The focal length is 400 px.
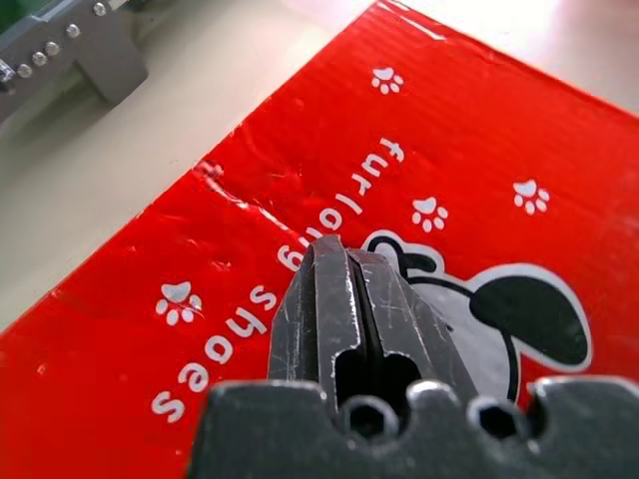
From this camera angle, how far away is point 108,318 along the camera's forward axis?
0.362 feet

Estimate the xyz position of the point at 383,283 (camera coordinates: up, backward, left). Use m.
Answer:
(-0.008, -0.074, -0.013)

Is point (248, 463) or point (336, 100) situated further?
point (336, 100)

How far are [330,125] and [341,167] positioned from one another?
1.6cm

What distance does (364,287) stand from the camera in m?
0.074

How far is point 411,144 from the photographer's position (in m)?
0.132

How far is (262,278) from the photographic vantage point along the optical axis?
0.113 meters

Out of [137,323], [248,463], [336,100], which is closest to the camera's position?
[248,463]

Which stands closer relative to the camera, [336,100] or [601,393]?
[601,393]

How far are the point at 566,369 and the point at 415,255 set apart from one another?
5.0cm

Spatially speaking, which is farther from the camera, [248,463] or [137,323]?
[137,323]

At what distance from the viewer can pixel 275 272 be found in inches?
4.46

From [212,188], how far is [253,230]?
0.020 meters

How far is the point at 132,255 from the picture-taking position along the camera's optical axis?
0.117m

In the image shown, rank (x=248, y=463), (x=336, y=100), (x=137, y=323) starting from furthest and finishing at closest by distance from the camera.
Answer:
1. (x=336, y=100)
2. (x=137, y=323)
3. (x=248, y=463)

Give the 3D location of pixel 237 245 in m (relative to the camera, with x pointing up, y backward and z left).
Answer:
(-0.002, -0.117, 0.023)

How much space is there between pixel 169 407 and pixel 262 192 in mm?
66

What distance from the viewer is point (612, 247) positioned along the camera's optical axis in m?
0.118

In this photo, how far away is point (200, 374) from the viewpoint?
4.07 inches

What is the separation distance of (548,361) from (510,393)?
15 mm

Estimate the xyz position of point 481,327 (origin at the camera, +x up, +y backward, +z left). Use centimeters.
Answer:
(-2.4, -10.9, -4.6)

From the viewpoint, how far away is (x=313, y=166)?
0.129m
